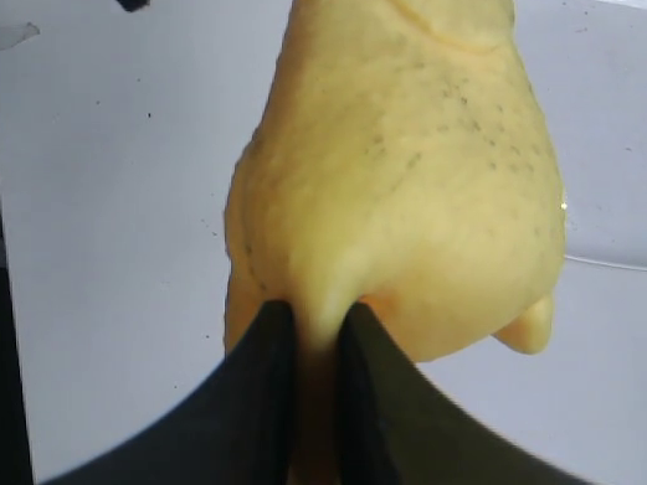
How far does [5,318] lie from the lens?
0.433 metres

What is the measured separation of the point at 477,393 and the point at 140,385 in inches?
8.57

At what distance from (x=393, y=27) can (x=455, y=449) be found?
3.61 inches

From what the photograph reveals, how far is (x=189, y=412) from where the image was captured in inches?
3.00

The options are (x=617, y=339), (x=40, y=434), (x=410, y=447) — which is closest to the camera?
(x=410, y=447)

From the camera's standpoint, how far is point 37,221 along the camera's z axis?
16.39 inches

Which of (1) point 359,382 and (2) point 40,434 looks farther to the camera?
(2) point 40,434

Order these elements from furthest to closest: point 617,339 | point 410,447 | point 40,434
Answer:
1. point 617,339
2. point 40,434
3. point 410,447

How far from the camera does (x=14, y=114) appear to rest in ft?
1.417

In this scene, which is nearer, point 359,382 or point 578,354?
point 359,382

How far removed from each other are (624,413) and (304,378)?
37.3cm

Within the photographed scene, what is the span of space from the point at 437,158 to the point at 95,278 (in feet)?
1.111

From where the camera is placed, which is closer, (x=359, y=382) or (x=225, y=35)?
(x=359, y=382)

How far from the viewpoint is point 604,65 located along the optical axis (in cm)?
46.4

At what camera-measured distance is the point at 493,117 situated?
13.4 cm

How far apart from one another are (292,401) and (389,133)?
0.055m

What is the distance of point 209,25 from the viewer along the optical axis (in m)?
0.457

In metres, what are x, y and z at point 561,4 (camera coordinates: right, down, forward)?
(0.184, -0.185, 0.473)

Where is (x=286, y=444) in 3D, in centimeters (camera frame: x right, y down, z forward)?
(-0.6, 3.1, 9.6)

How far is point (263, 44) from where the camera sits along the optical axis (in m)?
0.457

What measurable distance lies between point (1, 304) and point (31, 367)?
0.071 m

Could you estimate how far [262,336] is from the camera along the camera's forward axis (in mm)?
99

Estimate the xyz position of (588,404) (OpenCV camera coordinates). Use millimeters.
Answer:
(172, 105, 413)
